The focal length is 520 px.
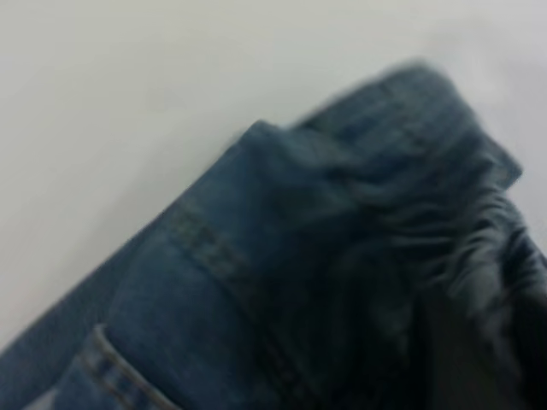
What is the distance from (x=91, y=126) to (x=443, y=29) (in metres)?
0.207

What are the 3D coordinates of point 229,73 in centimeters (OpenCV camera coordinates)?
(-2.8, -7.7, 29.3)

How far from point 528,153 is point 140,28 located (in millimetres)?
225

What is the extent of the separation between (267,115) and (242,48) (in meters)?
0.047

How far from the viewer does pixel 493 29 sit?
1.022 feet

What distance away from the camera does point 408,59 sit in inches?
11.84

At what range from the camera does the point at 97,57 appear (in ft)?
0.962

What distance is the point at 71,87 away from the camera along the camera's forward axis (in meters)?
0.285

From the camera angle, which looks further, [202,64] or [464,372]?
[202,64]

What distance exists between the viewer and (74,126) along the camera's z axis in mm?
276

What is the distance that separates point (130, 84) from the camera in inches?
11.32

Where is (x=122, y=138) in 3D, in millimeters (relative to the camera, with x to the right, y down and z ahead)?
(-82, -38, 275)

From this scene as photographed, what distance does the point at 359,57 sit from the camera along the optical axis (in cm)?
30.0

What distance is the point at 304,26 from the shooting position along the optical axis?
30.7 cm

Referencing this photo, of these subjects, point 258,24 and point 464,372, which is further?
point 258,24

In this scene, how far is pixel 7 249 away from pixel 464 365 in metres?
0.225

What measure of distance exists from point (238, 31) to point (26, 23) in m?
0.120

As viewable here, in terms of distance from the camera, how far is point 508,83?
0.297m

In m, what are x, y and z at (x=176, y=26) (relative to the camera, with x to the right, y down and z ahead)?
(-0.059, -0.107, 0.303)

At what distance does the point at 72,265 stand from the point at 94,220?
24 mm

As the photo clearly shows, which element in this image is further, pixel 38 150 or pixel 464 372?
pixel 38 150
